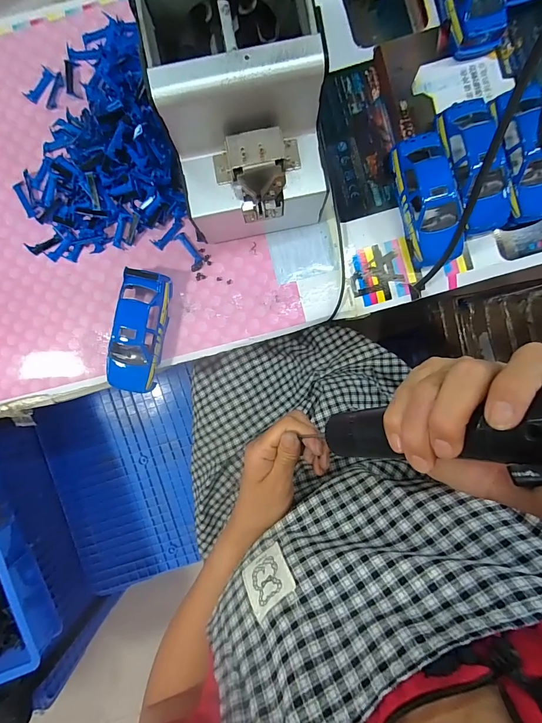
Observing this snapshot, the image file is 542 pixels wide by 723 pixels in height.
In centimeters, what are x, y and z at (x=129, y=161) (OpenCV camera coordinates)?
(-15.0, -21.1, 36.8)

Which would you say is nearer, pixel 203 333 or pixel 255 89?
pixel 255 89

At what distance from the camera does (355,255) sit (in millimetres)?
384

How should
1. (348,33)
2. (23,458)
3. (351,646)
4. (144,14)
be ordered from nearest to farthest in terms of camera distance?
(351,646) → (144,14) → (348,33) → (23,458)

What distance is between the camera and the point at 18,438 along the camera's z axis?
0.806 metres

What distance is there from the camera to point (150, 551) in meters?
0.871

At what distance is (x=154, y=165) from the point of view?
36.0 centimetres

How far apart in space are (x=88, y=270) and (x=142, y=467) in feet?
2.022

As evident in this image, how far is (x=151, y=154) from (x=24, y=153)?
15.5 centimetres

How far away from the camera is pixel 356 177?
1.249 feet

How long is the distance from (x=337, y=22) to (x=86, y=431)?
0.898 metres

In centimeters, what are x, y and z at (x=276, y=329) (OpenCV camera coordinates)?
(0.6, -3.5, 38.6)

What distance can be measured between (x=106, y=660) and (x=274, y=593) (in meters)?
1.662

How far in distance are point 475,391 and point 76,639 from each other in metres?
1.051

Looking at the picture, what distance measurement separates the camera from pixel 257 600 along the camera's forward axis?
25.7cm

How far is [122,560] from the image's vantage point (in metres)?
0.876

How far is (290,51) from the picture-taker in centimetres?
23.6

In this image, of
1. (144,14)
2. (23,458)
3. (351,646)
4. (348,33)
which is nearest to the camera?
(351,646)

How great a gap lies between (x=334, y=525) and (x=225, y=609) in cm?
10.9

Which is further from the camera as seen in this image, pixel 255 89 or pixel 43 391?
pixel 43 391

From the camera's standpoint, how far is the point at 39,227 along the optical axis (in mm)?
391

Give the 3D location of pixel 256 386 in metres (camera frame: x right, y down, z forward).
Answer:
(-0.020, 0.034, 0.470)
